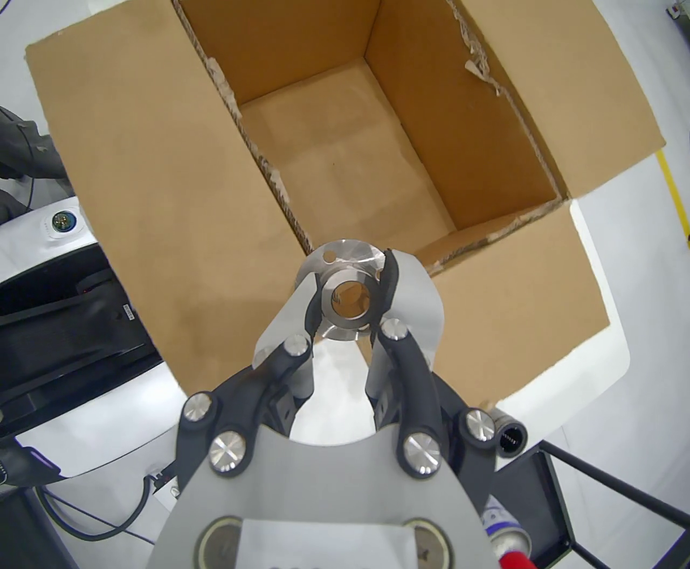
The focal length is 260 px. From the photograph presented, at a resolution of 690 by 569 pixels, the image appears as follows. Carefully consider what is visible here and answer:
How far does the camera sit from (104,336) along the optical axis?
0.589 meters

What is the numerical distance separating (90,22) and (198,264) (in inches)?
8.25

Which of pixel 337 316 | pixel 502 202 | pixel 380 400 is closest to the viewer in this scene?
pixel 380 400

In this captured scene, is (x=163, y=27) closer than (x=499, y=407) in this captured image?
Yes

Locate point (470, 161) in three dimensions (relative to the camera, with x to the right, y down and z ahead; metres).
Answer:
(0.155, -0.129, 0.285)

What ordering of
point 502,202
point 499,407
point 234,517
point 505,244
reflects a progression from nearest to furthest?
point 234,517
point 505,244
point 502,202
point 499,407

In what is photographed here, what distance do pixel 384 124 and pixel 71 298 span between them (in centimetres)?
76.6

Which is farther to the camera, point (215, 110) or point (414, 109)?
point (414, 109)

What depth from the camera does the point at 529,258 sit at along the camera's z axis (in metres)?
0.216

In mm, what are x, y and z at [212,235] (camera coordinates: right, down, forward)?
(-87, -28, 181)

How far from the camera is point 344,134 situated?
1.173ft

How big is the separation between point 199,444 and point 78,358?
742mm

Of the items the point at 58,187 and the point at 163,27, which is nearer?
the point at 163,27

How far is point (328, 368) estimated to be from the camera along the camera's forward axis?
352mm

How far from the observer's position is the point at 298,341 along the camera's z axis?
87 mm

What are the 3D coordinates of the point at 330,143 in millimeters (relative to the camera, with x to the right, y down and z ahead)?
(-7, -183, 354)

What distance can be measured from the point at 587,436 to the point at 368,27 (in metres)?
1.803

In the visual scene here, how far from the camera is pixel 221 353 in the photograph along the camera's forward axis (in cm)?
18.2

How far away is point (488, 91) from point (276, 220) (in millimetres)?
232

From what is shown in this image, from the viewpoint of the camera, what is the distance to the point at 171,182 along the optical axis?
17.7 cm

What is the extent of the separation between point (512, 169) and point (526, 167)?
0.014 meters

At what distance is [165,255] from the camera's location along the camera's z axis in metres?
0.176

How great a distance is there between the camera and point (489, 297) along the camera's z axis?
8.30 inches
